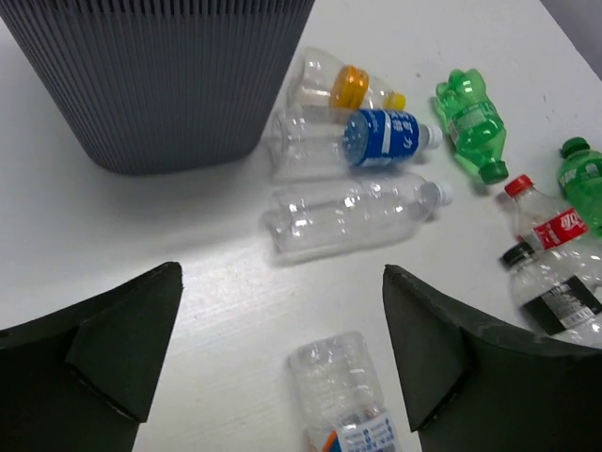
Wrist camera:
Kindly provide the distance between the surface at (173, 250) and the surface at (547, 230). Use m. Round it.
0.43

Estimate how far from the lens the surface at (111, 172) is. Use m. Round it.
0.38

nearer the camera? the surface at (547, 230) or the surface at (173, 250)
surface at (173, 250)

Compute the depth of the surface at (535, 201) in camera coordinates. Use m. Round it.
0.45

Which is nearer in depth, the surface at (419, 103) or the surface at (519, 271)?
surface at (519, 271)

